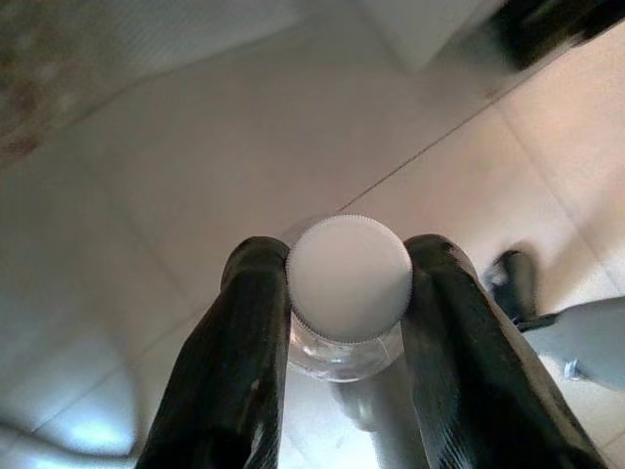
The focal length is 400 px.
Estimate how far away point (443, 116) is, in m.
0.60
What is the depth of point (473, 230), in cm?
61.4
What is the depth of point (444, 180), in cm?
60.8
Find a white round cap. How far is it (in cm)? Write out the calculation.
Pixel: (348, 266)
Edge pixels: (349, 215), (349, 342)
Size in pixels = 342 − 215 = 127 px
Real size ≈ 2.7 cm
Depth = focal length × real size ÷ size in pixels = 400 × 2.7 ÷ 127 = 8.5 cm
